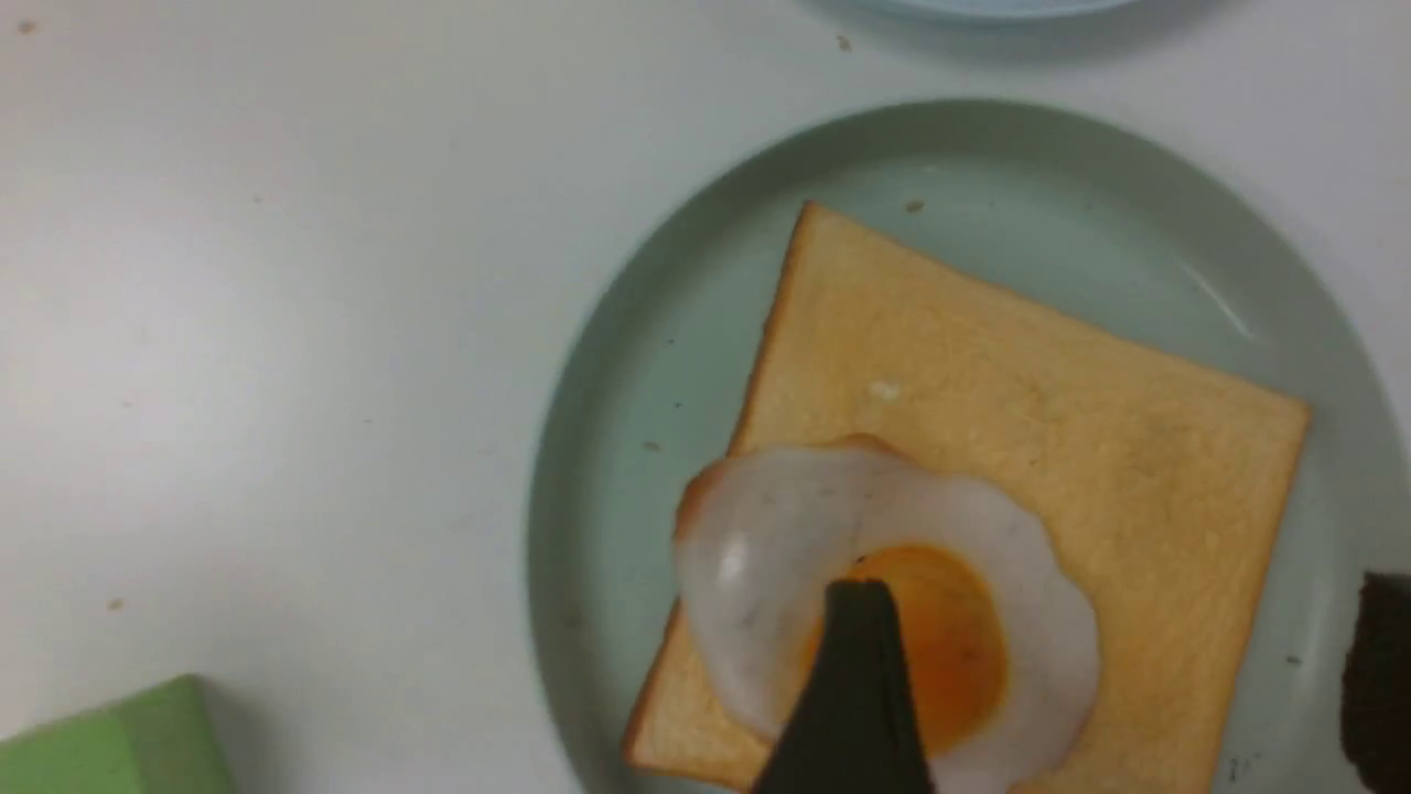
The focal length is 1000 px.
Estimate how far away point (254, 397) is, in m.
0.20
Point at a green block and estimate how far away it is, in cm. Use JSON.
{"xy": [111, 744], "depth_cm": 16.2}
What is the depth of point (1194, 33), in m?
0.24
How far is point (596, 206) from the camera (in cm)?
21.2
